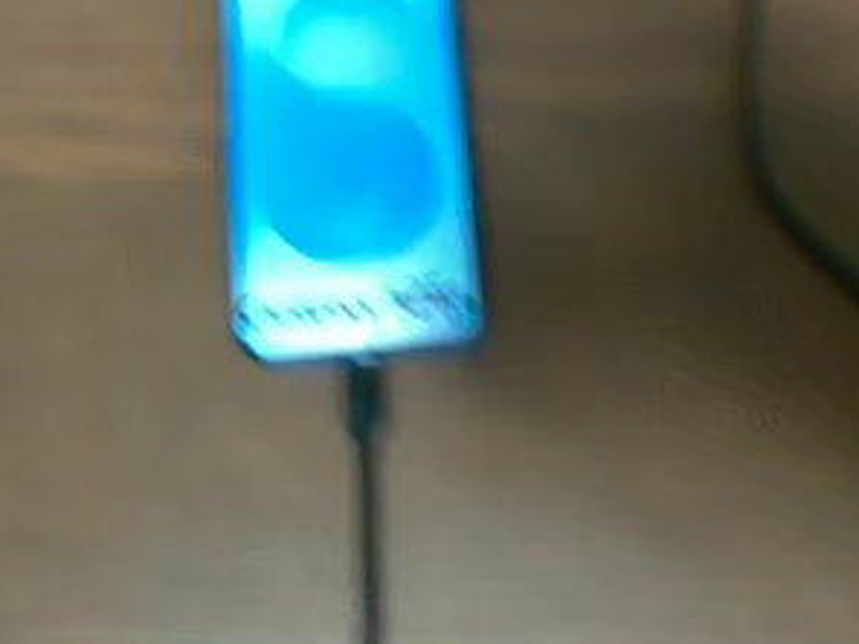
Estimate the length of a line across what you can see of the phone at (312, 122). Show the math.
Actual size ≈ 7.6 cm
Edges: (225, 130), (465, 110)
Size in the image = sqrt((465 - 225)^2 + (130 - 110)^2) = 241 px
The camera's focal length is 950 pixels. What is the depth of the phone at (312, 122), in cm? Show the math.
Distance = focal length * actual size / size in the image = 950 * 7.6 / 241 = 30.0 cm
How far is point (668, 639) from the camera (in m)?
0.260
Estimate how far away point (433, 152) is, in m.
0.288
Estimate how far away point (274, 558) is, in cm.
27.7
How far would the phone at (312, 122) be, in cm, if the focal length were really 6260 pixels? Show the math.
Distance = focal length * actual size / size in the image = 6260 * 7.6 / 241 = 197.4 cm
